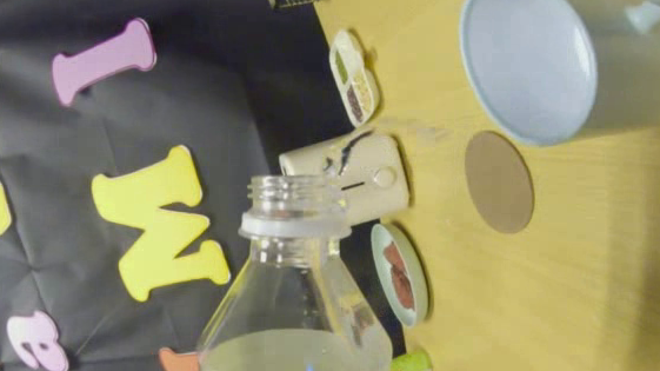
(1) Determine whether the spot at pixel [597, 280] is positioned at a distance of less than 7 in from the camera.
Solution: No
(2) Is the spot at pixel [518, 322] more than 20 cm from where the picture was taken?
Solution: Yes
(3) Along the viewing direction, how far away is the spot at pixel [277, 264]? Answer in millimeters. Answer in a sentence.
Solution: The spot at pixel [277, 264] has a depth from the camera of 98 mm.
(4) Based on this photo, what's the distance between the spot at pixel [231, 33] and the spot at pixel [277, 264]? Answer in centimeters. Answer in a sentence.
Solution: The estimated distance from the spot at pixel [277, 264] to the spot at pixel [231, 33] is 79.9 cm.
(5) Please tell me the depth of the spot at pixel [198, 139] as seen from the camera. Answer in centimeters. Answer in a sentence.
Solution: The spot at pixel [198, 139] lies at roughly 78.5 cm from the camera.
